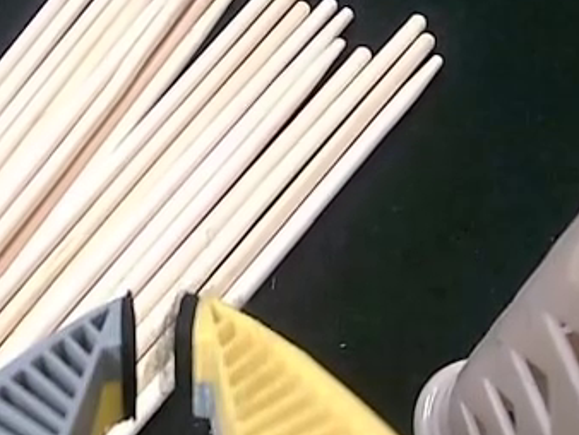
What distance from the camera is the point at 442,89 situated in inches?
10.05

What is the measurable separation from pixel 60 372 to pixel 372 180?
0.138 m

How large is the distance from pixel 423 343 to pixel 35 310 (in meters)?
0.103

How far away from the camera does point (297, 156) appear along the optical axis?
9.17 inches

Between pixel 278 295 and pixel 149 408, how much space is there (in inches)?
1.82

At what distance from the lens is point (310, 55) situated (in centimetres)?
25.3

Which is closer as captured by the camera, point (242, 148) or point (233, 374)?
point (233, 374)

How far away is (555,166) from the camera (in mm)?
245

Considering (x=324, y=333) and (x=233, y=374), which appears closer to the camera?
(x=233, y=374)

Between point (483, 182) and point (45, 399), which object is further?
point (483, 182)

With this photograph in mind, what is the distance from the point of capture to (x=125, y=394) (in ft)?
0.427

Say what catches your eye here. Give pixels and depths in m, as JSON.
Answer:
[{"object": "chopsticks", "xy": [105, 161], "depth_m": 0.225}]

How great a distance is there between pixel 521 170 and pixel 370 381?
83mm

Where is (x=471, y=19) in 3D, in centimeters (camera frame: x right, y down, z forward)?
(6.1, -6.7, 27.1)

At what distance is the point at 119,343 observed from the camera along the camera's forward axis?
0.410 feet

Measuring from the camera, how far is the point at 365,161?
238 millimetres

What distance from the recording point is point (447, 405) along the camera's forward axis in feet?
0.639

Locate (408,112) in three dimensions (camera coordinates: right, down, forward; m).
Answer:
(0.037, -0.033, 0.249)
